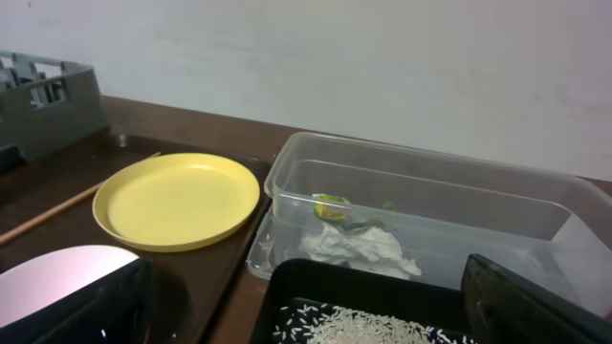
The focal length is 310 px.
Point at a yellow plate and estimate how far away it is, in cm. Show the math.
Pixel: (175, 202)
Opposite edges: (93, 203), (256, 203)
Size in the image = 256 − 93 = 163 px
Physical size ≈ 18.0 cm
Depth = focal length × physical size / size in the image = 310 × 18.0 / 163 = 34.2 cm
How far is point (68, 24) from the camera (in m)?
0.618
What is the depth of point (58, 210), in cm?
34.7
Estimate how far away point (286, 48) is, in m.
0.553
